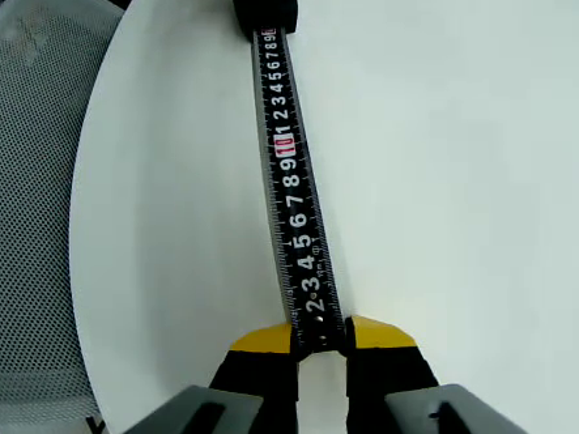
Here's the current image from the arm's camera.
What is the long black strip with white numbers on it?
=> A tape measure
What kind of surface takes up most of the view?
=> A white tabletop with a curved edge
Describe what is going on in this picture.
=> A gripper with black and yellow fingers is at the end of a black tape measure that is pulled out from its dark case. The tape lies over a white surface with a rounded edge. Grey mesh material can be seen beyond the edge on the left.
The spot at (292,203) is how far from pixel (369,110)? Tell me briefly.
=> Straight-line distance, pixel (369,110) to the spot at (292,203): 7.3 cm.
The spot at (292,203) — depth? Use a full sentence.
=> The camera is separated from the spot at (292,203) by 12.9 cm.
